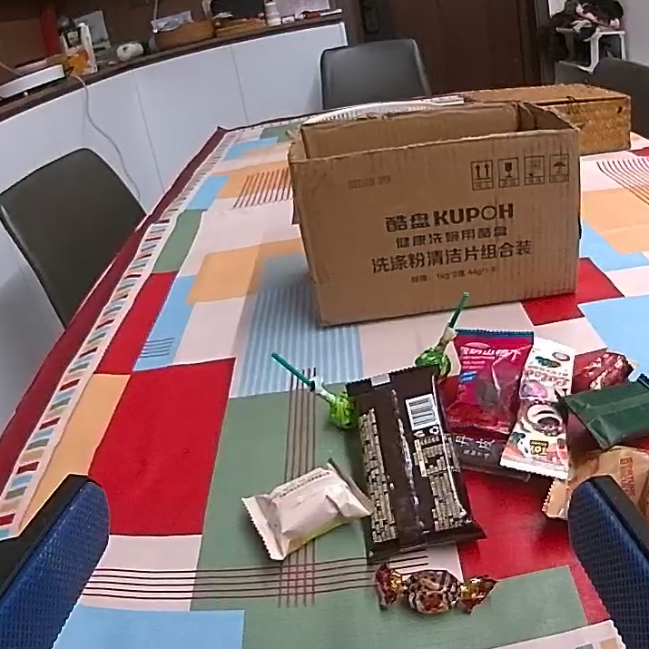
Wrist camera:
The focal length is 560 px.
What's the actual width across the white packet at 301,508?
Options: 5.4 centimeters | 3.5 centimeters
3.5 centimeters

Depth-wise, which is further back, the foil-wrapped candy at 433,591 or the white packet at 301,508?
Options: the white packet | the foil-wrapped candy
the white packet

The cardboard box at 413,210 is how far from the camera?
Options: 42.4 centimeters | 83.4 centimeters
42.4 centimeters

